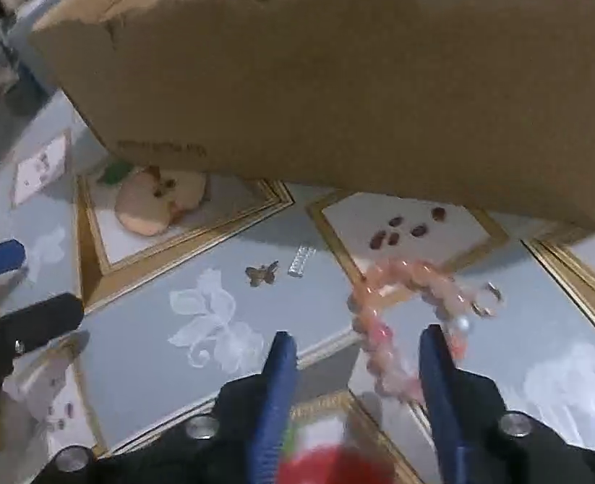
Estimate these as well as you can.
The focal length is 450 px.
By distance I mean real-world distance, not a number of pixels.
I'd like to know the distance between the spot at pixel x=448, y=195 and the spot at pixel x=296, y=130. Round it.
Answer: Approximately 7 centimeters
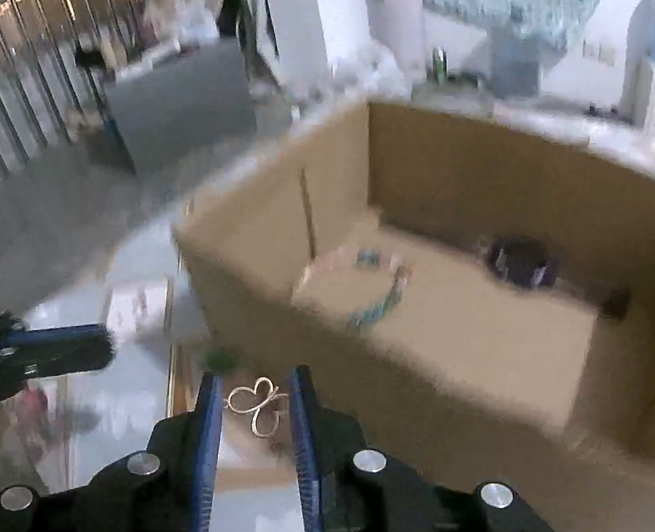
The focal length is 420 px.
I'd like to know the distance between the spot at pixel x=163, y=248 and the spot at pixel x=259, y=103. Round it.
Answer: Approximately 173 centimeters
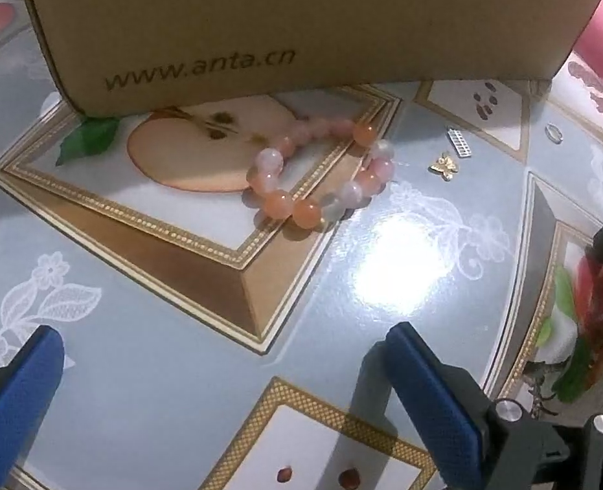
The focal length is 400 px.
I'd like to know the distance between the spot at pixel x=225, y=136 and the spot at pixel x=352, y=378. Round it.
Answer: Approximately 10 centimeters
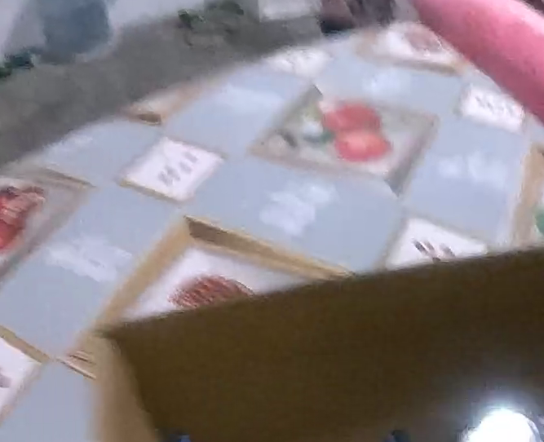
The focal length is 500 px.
I'd like to know the distance between the spot at pixel x=516, y=402 and the spot at pixel x=302, y=112. Round it.
Answer: Approximately 30 centimeters
